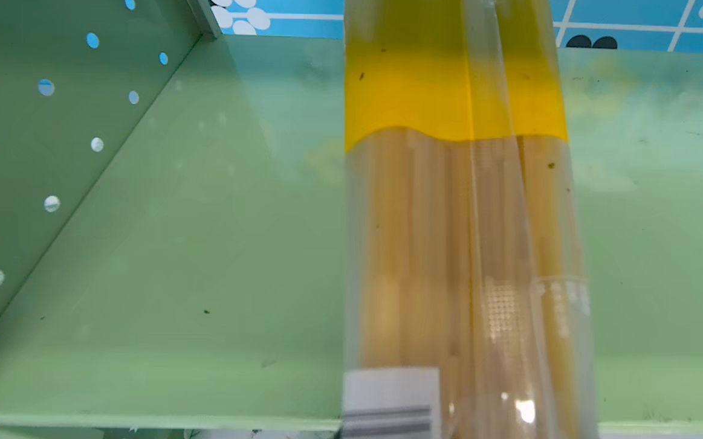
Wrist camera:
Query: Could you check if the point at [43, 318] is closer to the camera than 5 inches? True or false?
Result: False.
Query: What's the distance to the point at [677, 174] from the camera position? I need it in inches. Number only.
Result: 6.2
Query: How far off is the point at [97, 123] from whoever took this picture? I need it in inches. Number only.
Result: 8.4
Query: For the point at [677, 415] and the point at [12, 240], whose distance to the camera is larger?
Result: point at [12, 240]
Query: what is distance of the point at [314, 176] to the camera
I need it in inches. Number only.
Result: 7.7
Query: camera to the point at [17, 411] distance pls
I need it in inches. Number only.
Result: 6.5
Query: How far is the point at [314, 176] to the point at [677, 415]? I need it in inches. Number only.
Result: 6.5
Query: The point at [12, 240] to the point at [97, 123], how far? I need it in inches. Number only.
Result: 2.1
